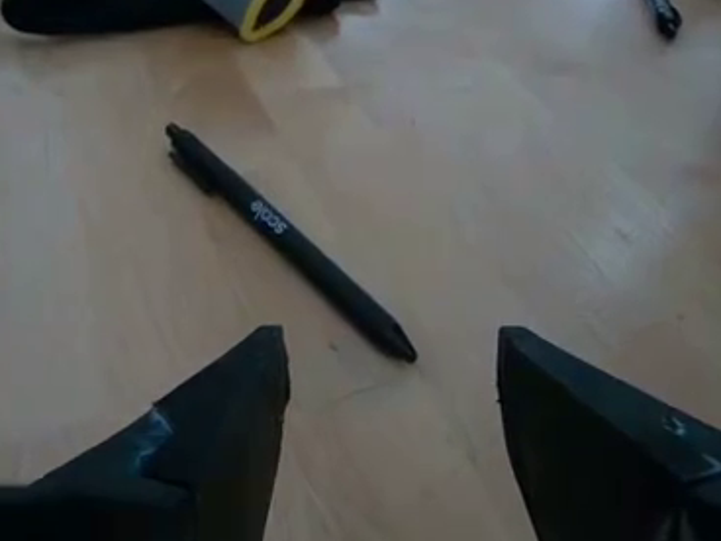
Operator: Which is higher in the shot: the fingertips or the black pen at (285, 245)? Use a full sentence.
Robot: In the shot, the black pen at (285, 245) appears higher than the fingertips.
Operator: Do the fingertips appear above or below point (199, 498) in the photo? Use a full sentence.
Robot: In the photo, the fingertips are above point (199, 498).
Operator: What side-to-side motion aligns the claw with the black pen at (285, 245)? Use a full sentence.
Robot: The lateral shift required before the jaws line up with the black pen at (285, 245) is 0.026 m to the left.
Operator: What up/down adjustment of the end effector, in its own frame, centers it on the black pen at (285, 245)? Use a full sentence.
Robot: The up/down move of the end effector in its own frame that lines it up with the black pen at (285, 245) is 0.023 m down.
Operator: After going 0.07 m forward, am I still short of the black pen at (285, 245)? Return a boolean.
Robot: True
